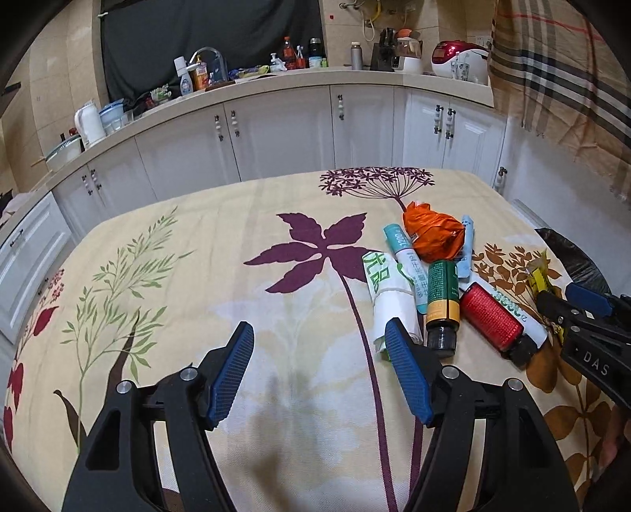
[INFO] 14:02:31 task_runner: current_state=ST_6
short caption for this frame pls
Gripper over a cluttered kitchen table

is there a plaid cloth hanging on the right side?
Yes, there is.

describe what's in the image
Black gripper jaws with blue pads reach over a floral-covered table with a pile of small bottles, tubes and a crumpled orange item on the right, in front of a curved kitchen counter with white cabinets.

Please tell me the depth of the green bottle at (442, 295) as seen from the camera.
144 mm

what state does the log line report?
The log line reports state ST_6.

